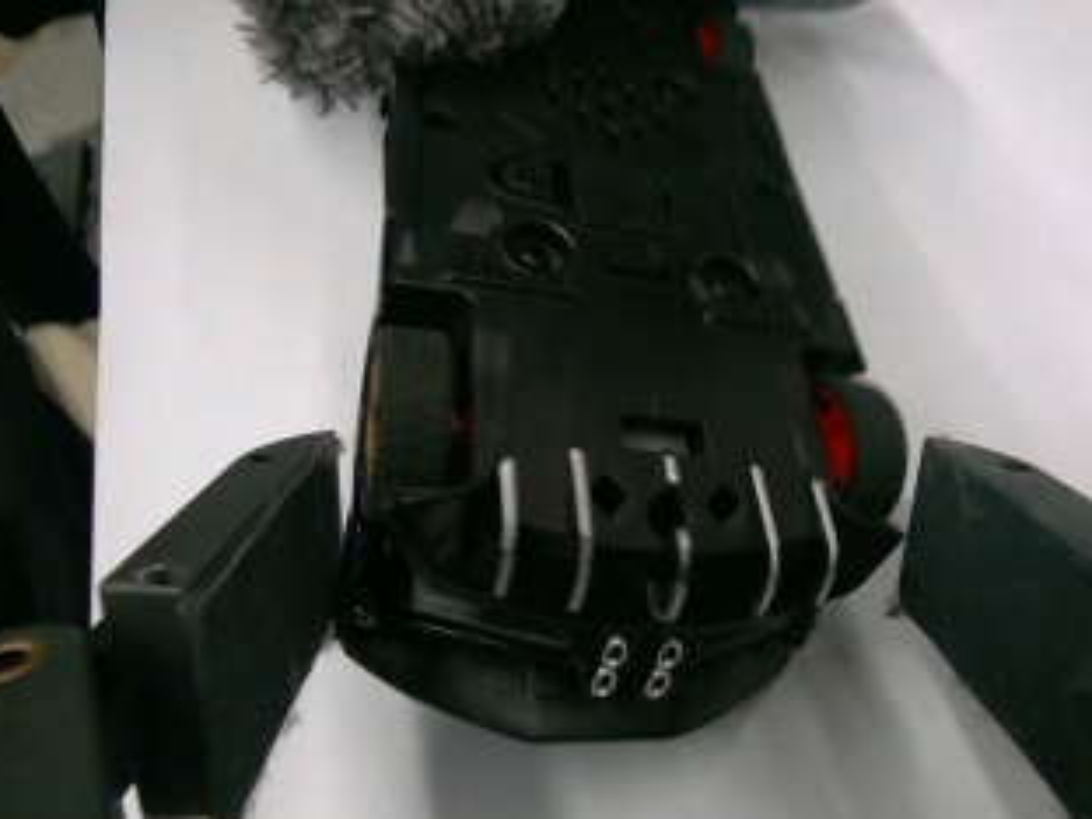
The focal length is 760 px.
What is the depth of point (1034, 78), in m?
0.157
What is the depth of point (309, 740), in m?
0.120
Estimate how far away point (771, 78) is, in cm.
17.0
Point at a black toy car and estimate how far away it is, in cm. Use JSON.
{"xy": [628, 481], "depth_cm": 7.4}
